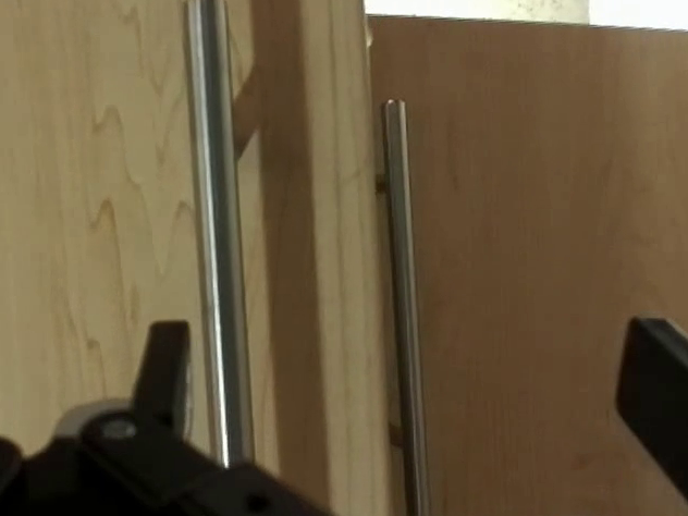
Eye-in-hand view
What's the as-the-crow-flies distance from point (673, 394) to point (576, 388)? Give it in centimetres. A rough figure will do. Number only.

33

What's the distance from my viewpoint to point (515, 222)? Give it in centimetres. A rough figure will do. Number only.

45

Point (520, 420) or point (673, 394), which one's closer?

point (673, 394)

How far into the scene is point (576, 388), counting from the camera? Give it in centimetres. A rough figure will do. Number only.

47

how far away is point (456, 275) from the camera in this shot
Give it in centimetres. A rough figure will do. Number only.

44

